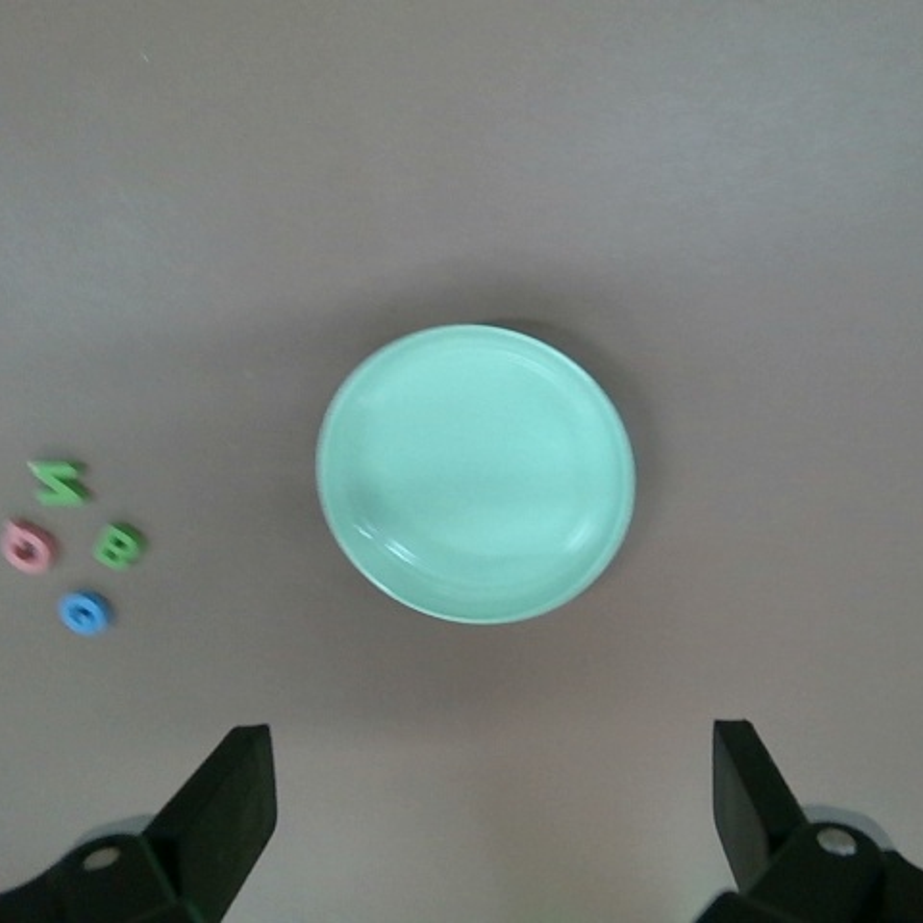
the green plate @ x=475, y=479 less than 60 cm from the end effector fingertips yes
